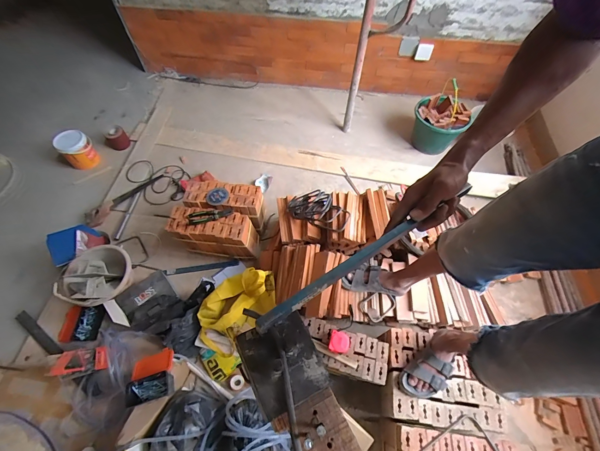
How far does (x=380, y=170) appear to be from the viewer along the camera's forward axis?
169.9cm

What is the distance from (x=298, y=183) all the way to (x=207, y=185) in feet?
1.653

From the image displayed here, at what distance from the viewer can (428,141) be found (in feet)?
5.762

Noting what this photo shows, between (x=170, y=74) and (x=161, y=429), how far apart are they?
2.078m

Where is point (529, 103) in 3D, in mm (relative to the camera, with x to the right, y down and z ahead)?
(318, -169, 407)

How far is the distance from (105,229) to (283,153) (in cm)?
101.8

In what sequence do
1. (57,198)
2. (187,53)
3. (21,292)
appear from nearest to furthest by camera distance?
(21,292)
(57,198)
(187,53)

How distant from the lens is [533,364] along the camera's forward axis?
50.9 centimetres

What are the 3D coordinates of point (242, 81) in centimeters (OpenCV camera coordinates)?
(-40.1, -99.4, 203.3)

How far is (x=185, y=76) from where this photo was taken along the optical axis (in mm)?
2060

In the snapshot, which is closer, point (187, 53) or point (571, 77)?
point (571, 77)

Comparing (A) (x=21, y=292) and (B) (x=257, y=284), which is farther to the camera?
(A) (x=21, y=292)

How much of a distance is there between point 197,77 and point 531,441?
256.7 cm

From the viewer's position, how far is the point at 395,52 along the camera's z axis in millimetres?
1764

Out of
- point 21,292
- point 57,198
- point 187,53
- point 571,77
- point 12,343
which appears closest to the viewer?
point 571,77

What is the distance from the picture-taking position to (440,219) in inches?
16.86

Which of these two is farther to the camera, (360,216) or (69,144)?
(69,144)

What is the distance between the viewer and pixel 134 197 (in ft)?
5.129

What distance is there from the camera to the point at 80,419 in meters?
1.074

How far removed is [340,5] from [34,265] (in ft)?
6.913

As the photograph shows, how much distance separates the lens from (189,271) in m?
1.380

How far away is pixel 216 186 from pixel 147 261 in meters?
0.475

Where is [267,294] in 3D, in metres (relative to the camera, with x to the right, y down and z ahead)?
(-0.132, 0.274, 1.175)
